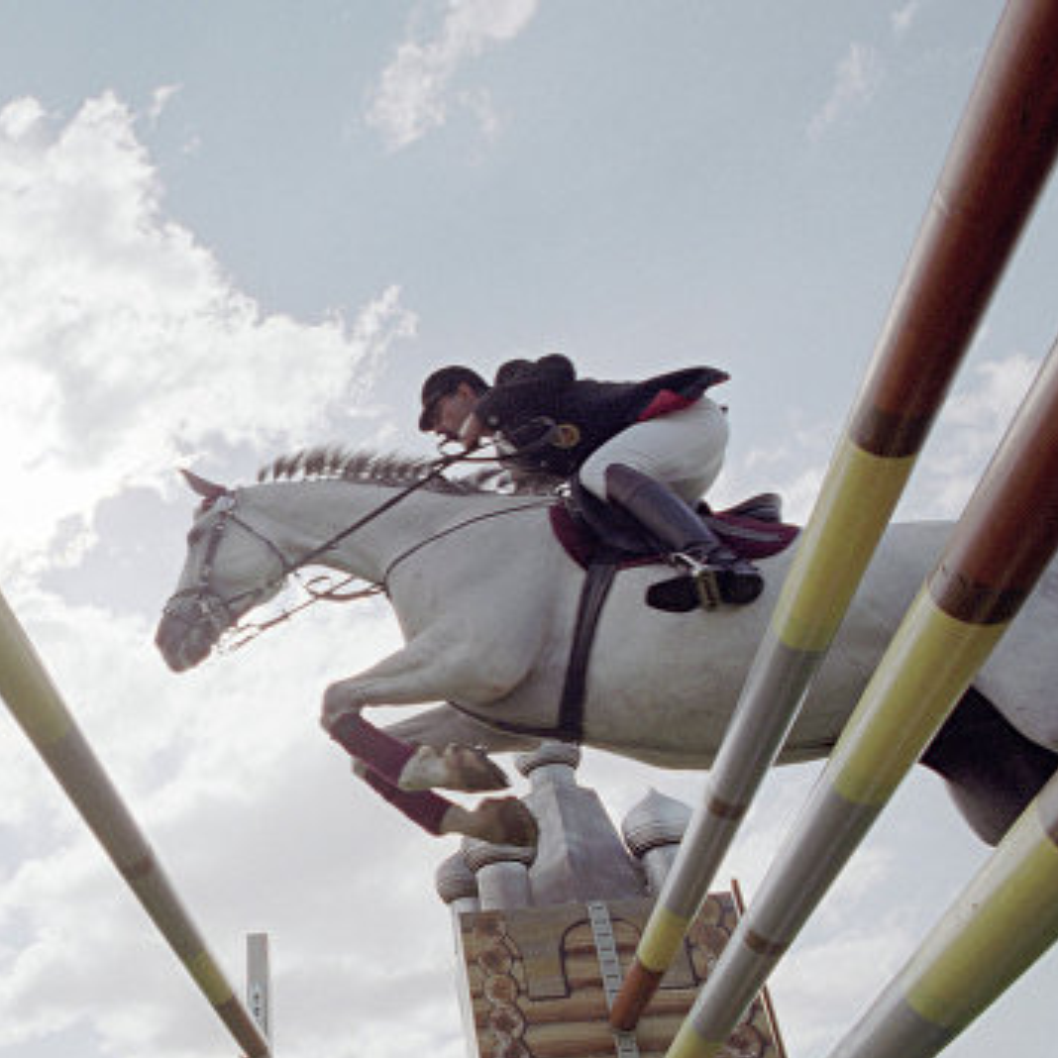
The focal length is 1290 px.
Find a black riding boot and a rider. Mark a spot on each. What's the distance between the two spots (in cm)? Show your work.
Black riding boot: at (685, 545), depth ≈ 292.2 cm
Rider: at (610, 450), depth ≈ 329.4 cm
Offset in the image plane ≈ 25.8 cm
Depth offset = 329.4 - 292.2 = 37.2 cm
Distance = sqrt(offset in the image plane^2 + depth offset^2) = sqrt(25.8^2 + 37.2^2) = 45.3 cm
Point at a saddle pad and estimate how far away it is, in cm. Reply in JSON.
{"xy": [723, 530], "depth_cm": 315.0}
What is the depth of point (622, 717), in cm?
302.7
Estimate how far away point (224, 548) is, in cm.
387.7
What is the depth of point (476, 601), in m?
3.227
